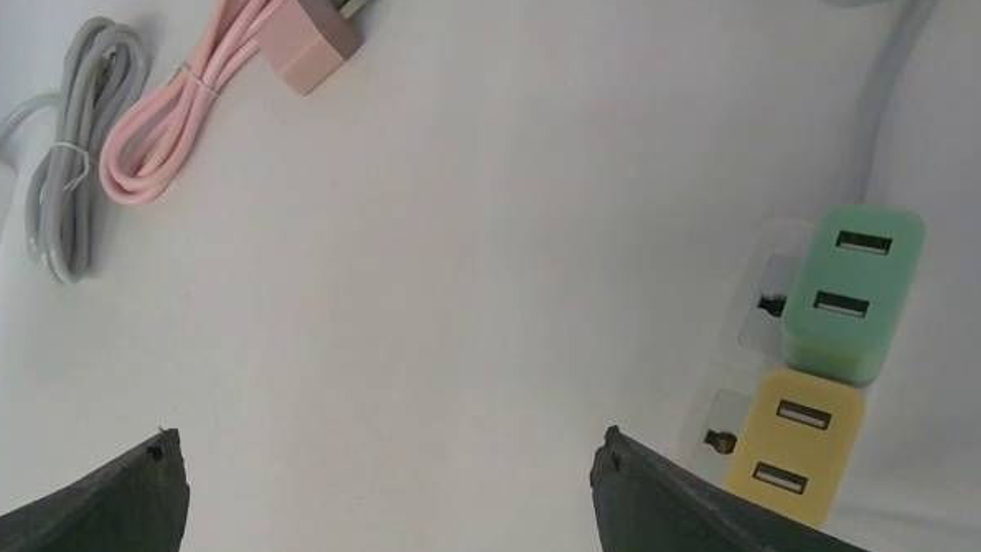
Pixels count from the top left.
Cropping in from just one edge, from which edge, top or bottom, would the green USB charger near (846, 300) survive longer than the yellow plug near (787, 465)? Bottom
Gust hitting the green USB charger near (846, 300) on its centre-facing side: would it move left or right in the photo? Right
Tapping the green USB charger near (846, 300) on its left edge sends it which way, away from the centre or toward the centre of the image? Away from the centre
